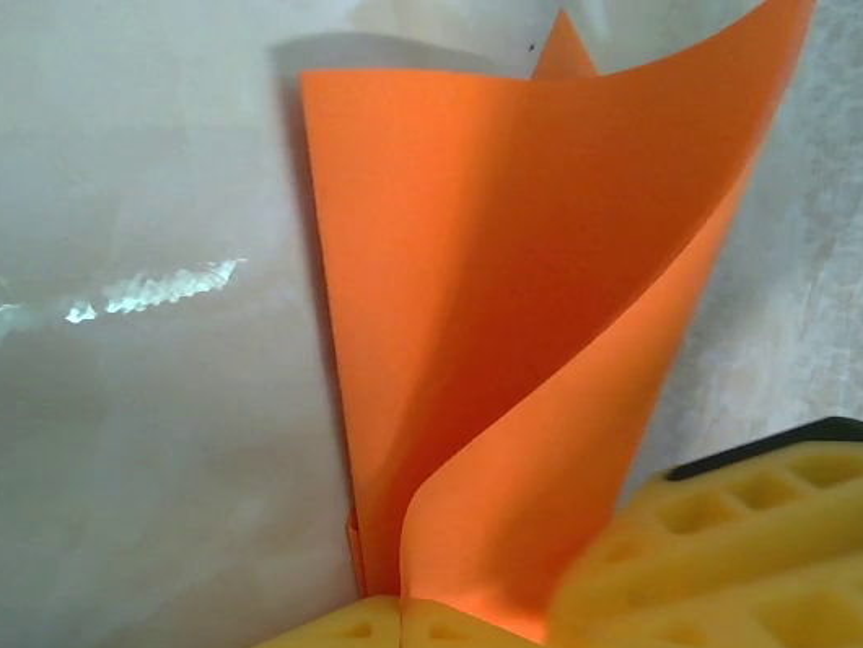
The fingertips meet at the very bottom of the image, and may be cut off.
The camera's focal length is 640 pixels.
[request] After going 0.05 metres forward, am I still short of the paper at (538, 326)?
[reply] no
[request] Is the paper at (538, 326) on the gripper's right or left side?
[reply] right
